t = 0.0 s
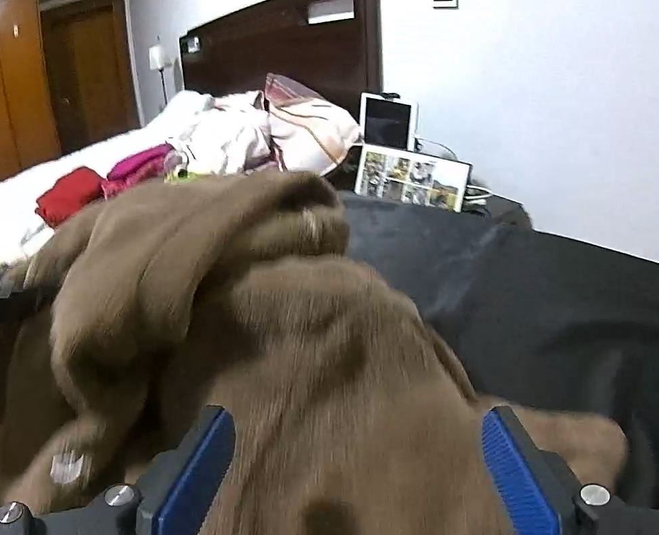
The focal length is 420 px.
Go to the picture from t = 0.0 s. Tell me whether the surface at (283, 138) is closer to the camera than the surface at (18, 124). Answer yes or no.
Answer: Yes.
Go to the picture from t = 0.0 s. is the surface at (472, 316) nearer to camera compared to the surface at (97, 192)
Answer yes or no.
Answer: Yes.
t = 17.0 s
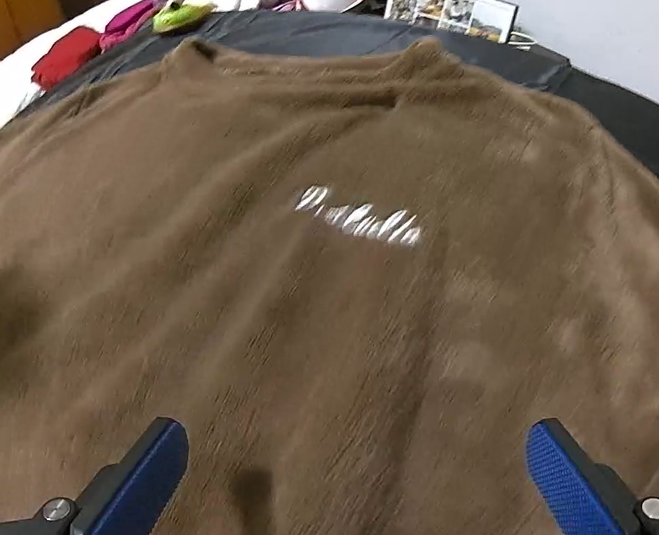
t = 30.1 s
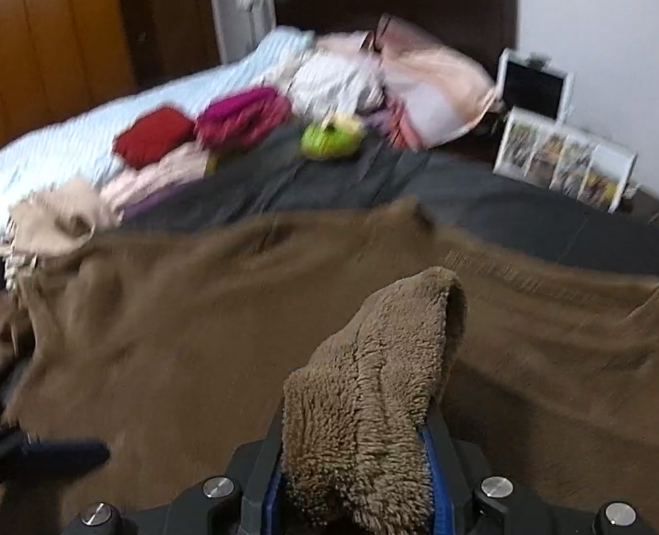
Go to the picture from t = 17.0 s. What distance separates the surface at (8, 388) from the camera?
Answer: 0.153 m or so.
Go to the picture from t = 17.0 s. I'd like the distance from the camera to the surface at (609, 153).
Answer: Roughly 0.187 m.
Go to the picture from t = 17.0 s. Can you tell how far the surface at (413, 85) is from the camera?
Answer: Looks like 0.245 m.
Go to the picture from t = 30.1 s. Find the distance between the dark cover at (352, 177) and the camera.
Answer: Approximately 0.468 m.
